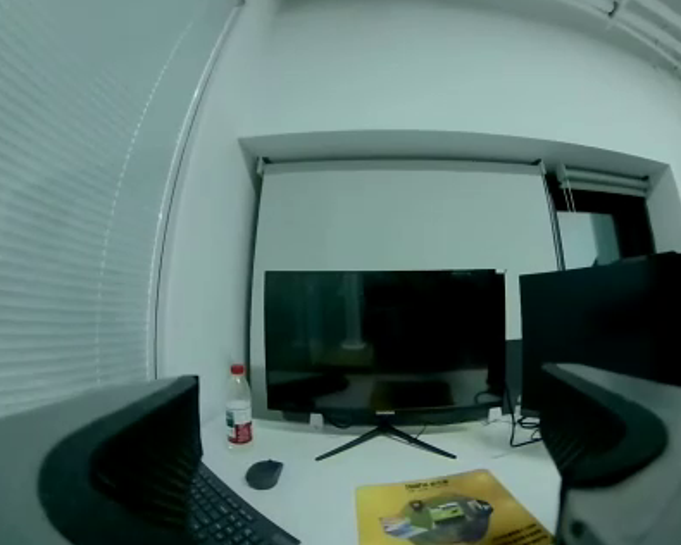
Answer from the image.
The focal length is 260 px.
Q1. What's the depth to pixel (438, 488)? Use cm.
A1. 41.9

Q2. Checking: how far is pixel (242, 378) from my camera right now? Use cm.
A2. 61.1

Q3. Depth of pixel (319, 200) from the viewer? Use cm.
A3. 102.8

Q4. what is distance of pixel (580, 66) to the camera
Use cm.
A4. 81.2

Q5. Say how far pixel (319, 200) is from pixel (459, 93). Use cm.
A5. 73.9

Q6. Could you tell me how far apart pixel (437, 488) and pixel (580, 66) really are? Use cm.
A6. 194.7

